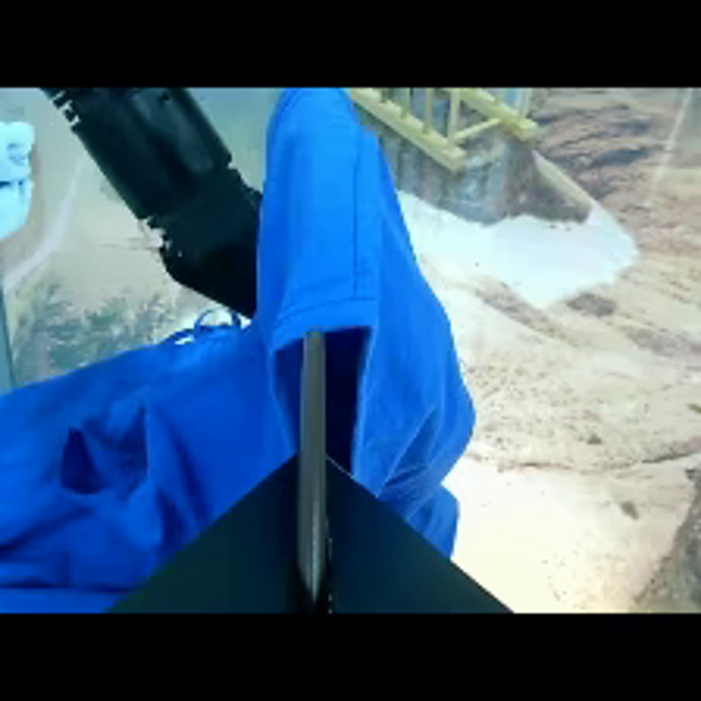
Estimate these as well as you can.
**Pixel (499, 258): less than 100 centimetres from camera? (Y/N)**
Y.

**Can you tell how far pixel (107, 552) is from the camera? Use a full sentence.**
The distance from the camera to pixel (107, 552) is 46.1 centimetres.

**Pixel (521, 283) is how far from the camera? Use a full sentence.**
Along the camera's viewing axis, pixel (521, 283) is 66.4 centimetres out.

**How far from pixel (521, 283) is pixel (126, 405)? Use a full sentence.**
The straight-line distance between pixel (126, 405) and pixel (521, 283) is 37.8 centimetres.

